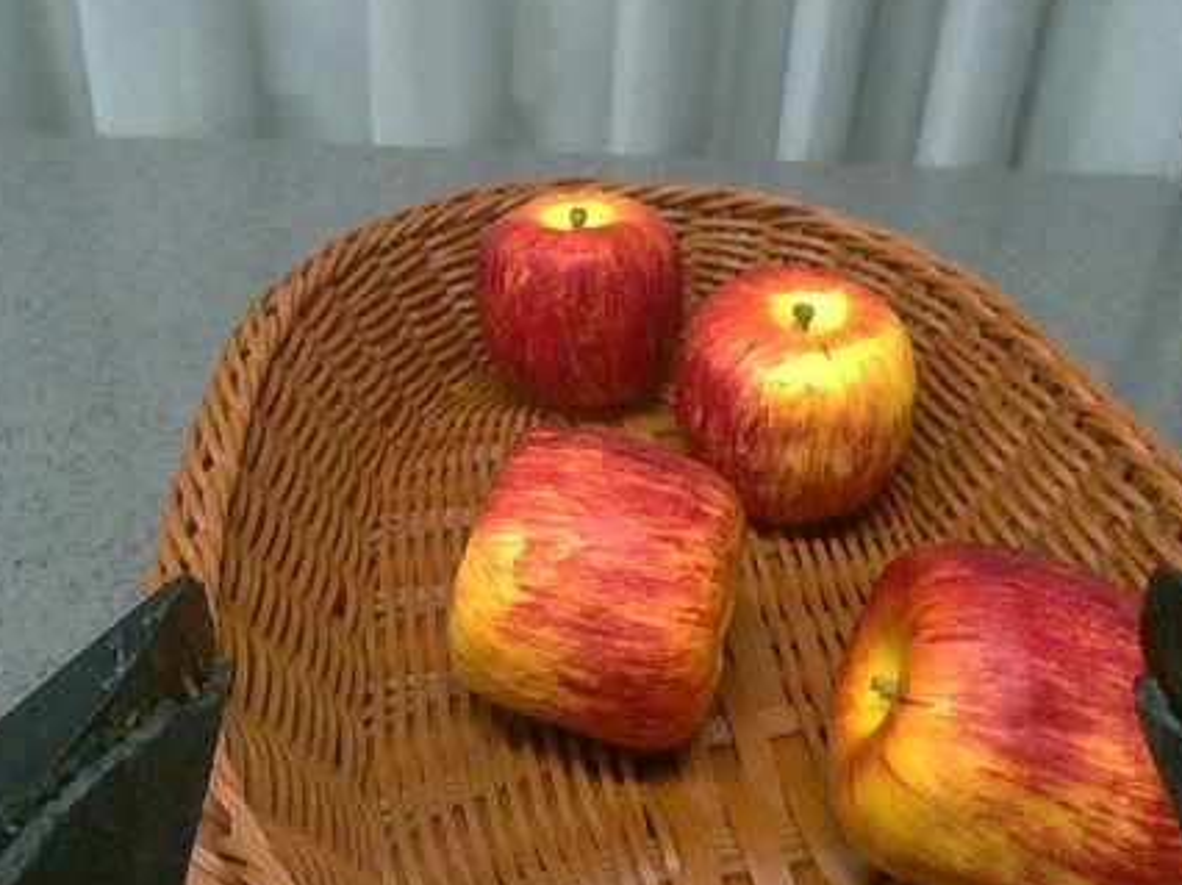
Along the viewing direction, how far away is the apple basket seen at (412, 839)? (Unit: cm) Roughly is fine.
24 centimeters

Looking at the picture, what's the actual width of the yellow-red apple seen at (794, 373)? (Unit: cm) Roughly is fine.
7 centimeters

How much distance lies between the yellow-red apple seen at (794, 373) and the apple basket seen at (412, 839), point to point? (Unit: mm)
150 millimeters

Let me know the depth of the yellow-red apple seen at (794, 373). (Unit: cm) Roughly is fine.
30 centimeters

